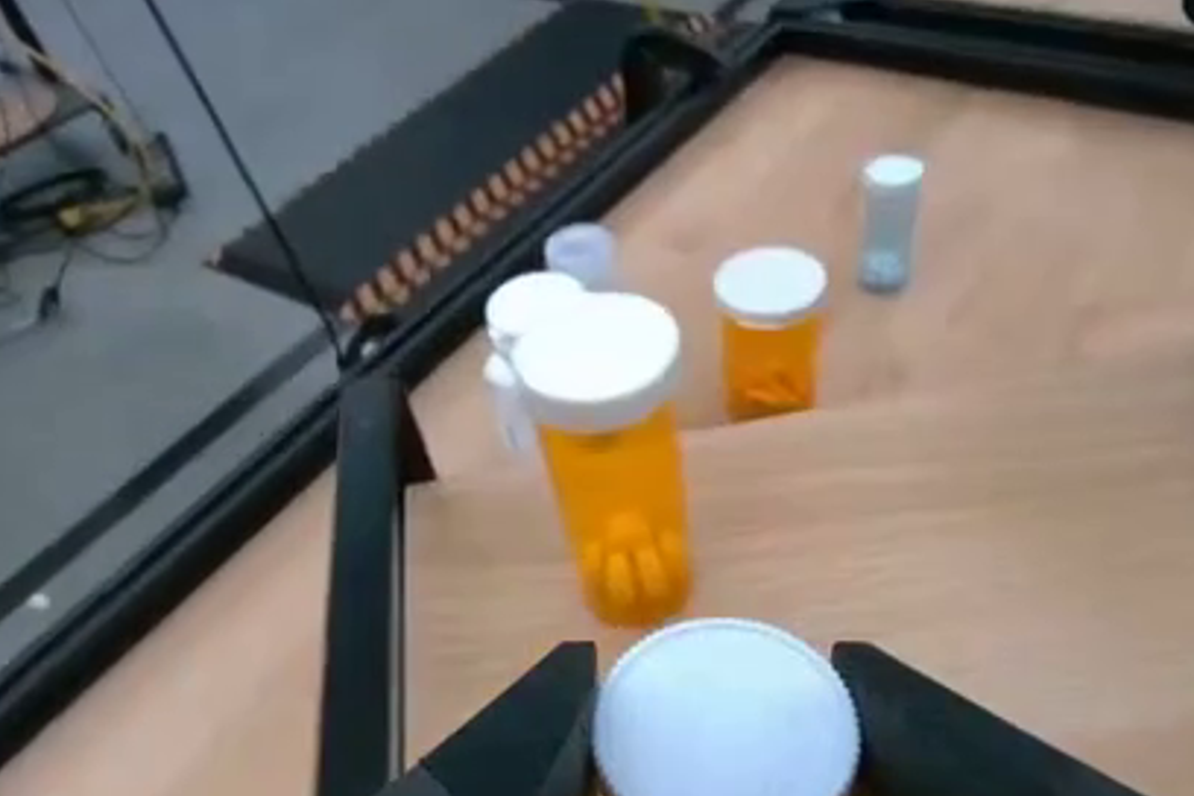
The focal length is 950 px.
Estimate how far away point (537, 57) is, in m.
2.649
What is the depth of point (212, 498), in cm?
40.4
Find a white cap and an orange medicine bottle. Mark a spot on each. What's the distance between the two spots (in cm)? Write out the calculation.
White cap: at (724, 718), depth ≈ 9.0 cm
Orange medicine bottle: at (595, 364), depth ≈ 14.1 cm
Offset in the image plane ≈ 4.4 cm
Depth offset = 14.1 - 9.0 = 5.1 cm
Distance = √(offset in the image plane² + depth offset²) = √(4.4² + 5.1²) = 6.7 cm
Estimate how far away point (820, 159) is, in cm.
55.7
